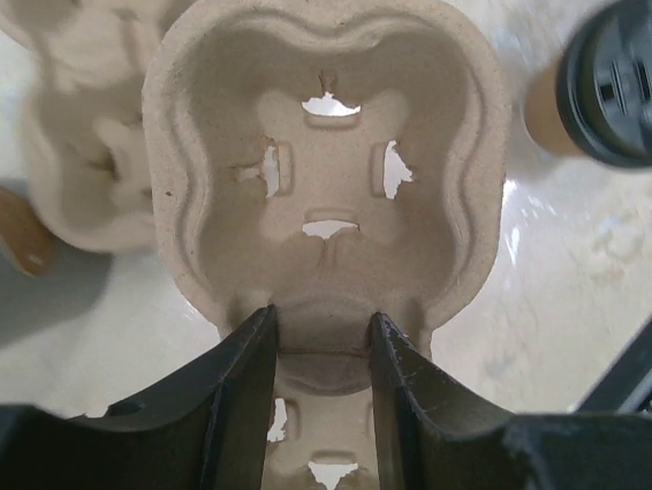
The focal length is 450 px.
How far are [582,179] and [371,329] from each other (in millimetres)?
252

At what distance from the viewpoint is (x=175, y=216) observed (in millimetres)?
133

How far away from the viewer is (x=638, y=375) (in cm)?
32.8

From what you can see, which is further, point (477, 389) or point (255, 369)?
point (477, 389)

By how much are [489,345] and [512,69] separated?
0.198m

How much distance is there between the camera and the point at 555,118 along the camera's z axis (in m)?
0.257

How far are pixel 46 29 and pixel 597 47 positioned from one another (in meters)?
0.288

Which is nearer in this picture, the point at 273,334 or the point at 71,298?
the point at 273,334

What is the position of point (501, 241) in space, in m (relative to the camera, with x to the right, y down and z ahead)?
(0.127, -0.003, 0.319)

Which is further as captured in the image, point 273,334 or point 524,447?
point 273,334

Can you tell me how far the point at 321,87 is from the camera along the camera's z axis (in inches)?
5.72

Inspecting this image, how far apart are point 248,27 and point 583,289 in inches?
12.01

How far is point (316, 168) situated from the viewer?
0.546 feet

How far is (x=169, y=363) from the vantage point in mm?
335

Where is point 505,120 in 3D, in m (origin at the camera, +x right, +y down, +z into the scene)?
(0.050, -0.035, 0.123)

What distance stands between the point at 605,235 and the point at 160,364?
0.340 metres

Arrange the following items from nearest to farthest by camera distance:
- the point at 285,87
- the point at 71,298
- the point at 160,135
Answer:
the point at 160,135 → the point at 285,87 → the point at 71,298

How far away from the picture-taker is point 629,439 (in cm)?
3.1

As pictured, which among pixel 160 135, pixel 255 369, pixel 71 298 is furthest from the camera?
pixel 71 298

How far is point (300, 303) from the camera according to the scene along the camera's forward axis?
0.469 ft

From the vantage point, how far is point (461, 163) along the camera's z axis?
0.129m

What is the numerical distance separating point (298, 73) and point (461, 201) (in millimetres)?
63

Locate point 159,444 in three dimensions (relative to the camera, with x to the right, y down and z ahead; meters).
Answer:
(-0.019, 0.023, 0.052)
